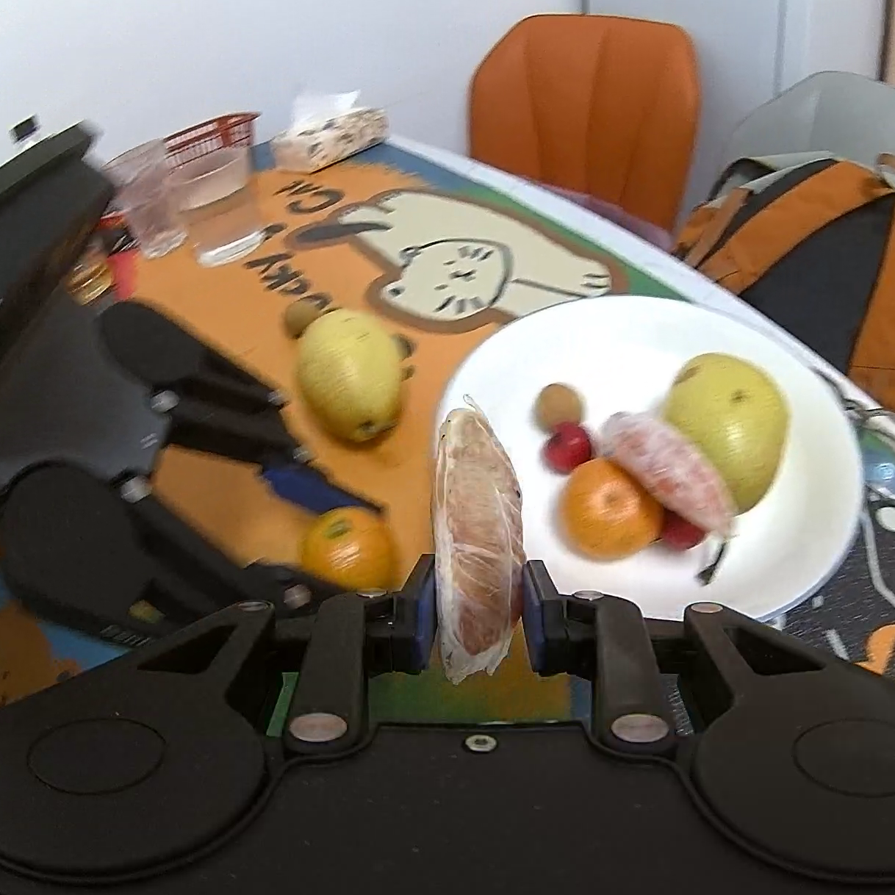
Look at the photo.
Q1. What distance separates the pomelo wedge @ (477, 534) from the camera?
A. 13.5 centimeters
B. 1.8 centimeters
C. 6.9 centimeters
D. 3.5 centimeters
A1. A. 13.5 centimeters

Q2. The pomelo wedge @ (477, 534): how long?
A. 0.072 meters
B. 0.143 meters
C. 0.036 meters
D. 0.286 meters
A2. A. 0.072 meters

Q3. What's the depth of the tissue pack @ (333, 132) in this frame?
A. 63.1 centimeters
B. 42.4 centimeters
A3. A. 63.1 centimeters

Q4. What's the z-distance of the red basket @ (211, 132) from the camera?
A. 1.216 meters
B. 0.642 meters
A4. B. 0.642 meters

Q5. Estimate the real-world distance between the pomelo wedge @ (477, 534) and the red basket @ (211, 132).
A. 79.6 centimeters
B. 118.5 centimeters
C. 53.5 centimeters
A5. A. 79.6 centimeters

